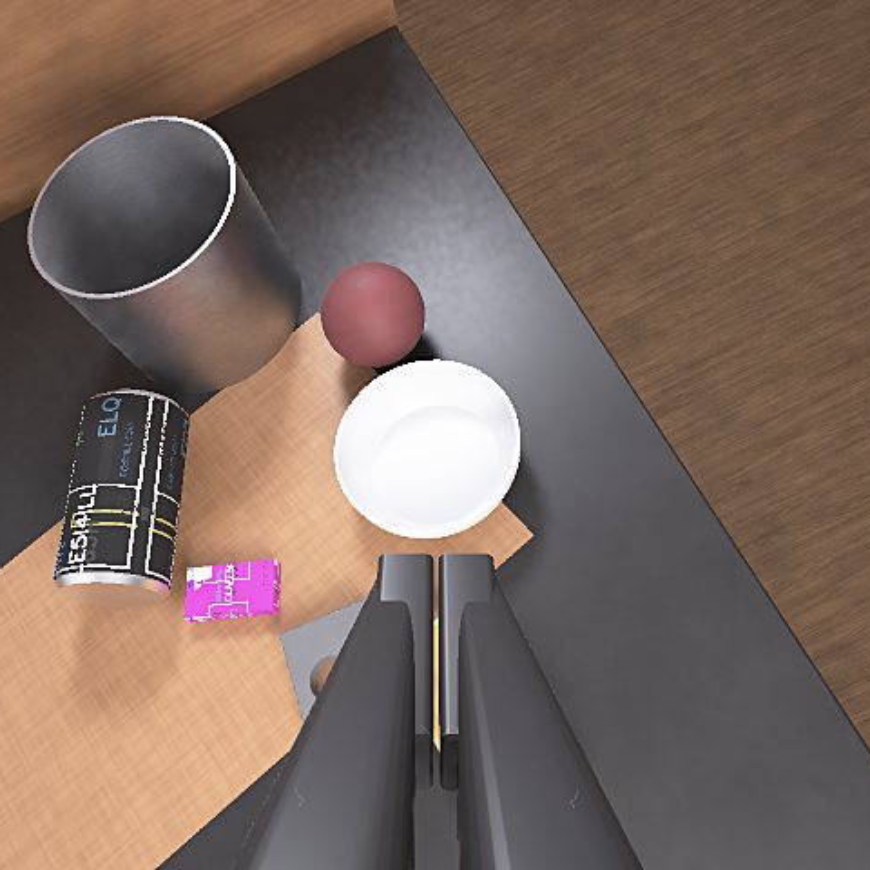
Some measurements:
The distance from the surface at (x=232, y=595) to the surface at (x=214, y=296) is 7 inches.
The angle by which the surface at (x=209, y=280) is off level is 90°.
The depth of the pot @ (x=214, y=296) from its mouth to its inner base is 5 inches.
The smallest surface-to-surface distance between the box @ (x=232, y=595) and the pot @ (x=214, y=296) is 5 inches.
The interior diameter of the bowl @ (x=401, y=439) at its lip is 4 inches.
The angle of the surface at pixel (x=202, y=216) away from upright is 0°.
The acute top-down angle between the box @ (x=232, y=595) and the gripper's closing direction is 3°.
